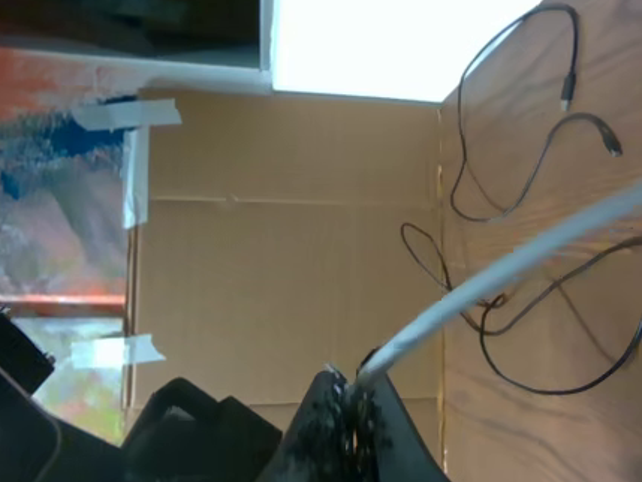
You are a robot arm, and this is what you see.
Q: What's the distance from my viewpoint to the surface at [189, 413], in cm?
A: 17.0cm.
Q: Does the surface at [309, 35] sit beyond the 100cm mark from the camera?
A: No.
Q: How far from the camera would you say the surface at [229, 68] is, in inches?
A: 37.3in.
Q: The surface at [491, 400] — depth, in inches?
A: 29.8in.
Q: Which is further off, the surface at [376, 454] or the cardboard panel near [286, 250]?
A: The cardboard panel near [286, 250].
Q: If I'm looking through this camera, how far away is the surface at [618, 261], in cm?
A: 48.5cm.
